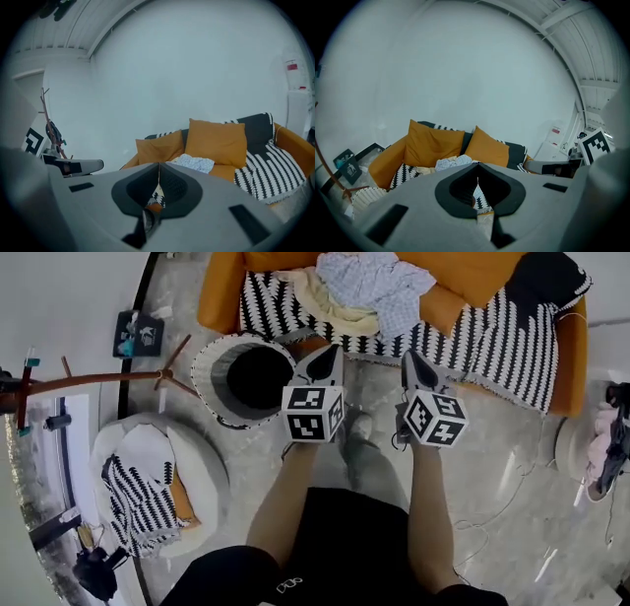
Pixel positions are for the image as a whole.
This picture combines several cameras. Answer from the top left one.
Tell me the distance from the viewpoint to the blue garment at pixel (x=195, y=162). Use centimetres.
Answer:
43.9
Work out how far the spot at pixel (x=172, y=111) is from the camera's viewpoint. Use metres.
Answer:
0.774
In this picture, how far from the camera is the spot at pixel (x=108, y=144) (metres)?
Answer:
1.221
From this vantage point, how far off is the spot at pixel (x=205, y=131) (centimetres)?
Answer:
52.5
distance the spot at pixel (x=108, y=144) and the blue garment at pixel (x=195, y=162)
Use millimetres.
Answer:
1428
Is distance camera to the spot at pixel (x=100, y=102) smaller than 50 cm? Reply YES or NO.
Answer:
NO
